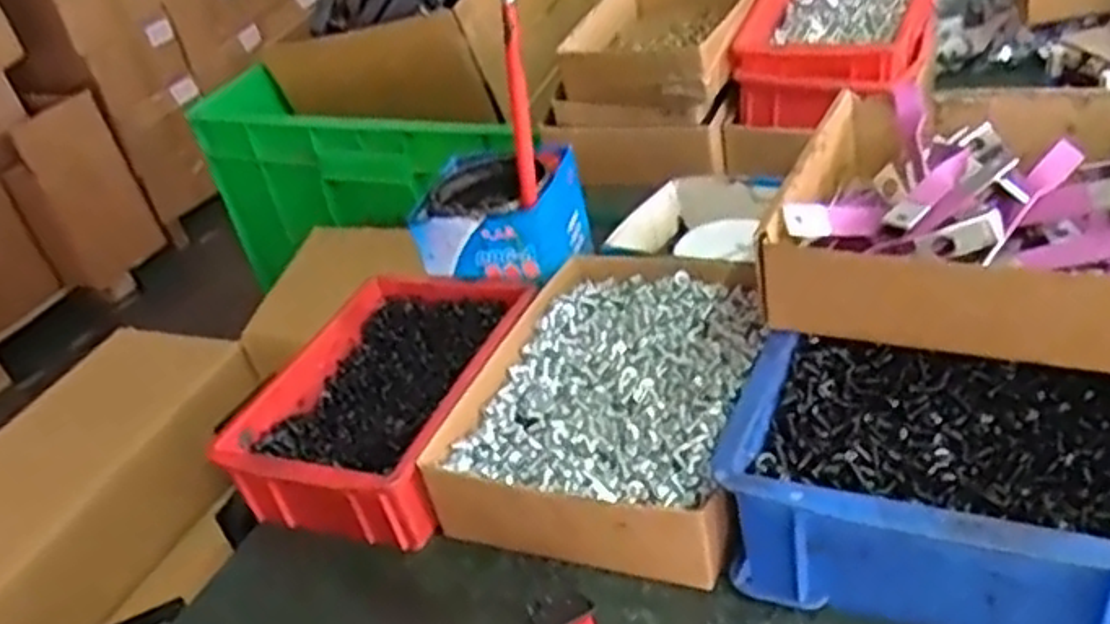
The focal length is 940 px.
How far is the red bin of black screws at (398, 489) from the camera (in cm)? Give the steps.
Endpoints: (419, 277), (312, 532)
True size ≈ 17.3 cm
Size in the image = sqrt((419 - 312)^2 + (532 - 277)^2) = 277 px
Depth = focal length * true size / size in the image = 940 * 17.3 / 277 = 58.7 cm
